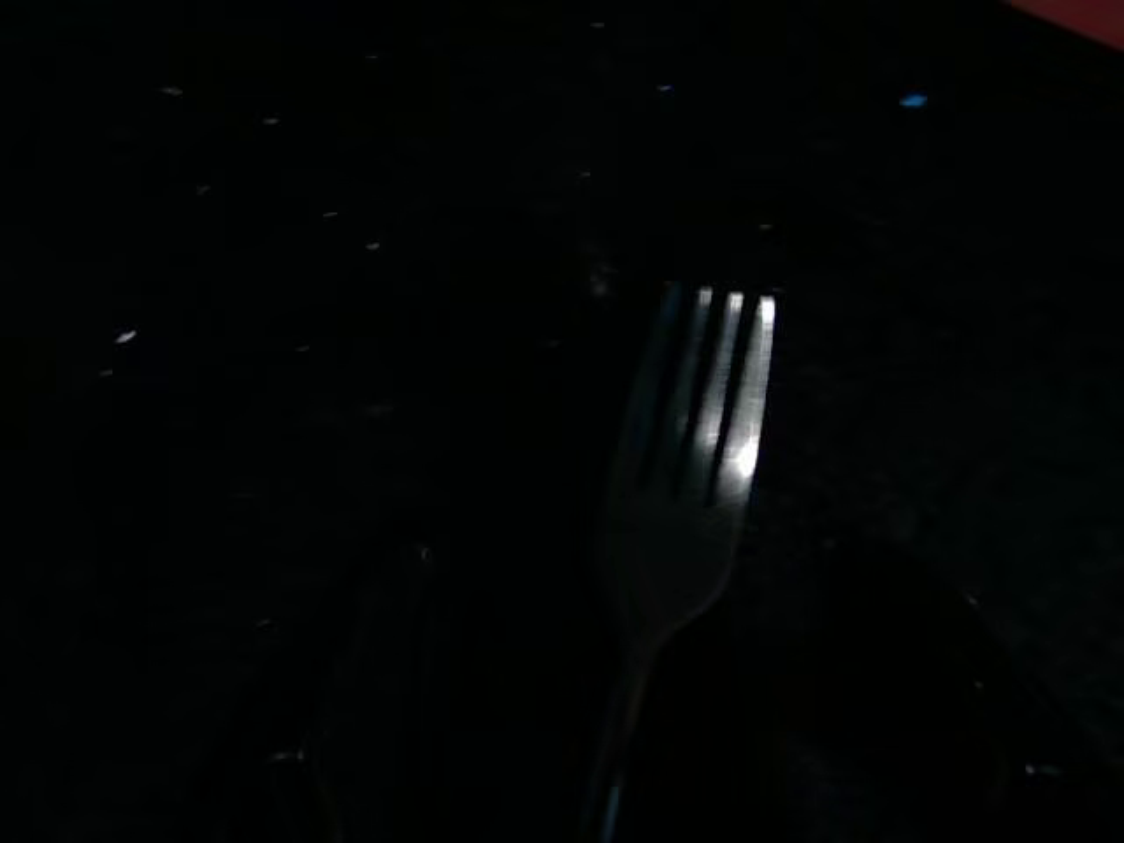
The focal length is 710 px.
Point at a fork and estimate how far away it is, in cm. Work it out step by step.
Position in the image: (680, 478)
Edge pixels: (596, 549), (728, 579)
Span in pixels = √((728 - 596)² + (579 - 549)²) = 135 px
Actual span ≈ 2.0 cm
Distance from the camera = focal length · actual span / span in pixels = 710 · 2.0 / 135 = 10.5 cm
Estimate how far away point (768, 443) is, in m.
0.119
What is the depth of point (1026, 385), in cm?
11.8
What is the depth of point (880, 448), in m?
0.116
